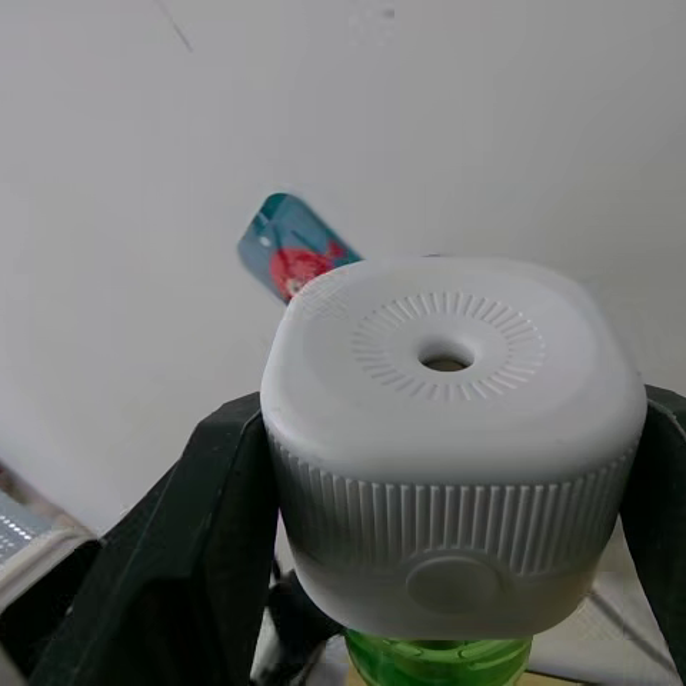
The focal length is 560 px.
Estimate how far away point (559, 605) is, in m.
0.084
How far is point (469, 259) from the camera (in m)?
0.109
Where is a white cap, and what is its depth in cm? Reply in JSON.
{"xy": [453, 403], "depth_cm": 7.4}
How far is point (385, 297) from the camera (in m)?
0.098
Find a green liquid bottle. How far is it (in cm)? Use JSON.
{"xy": [383, 660], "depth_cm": 10.0}
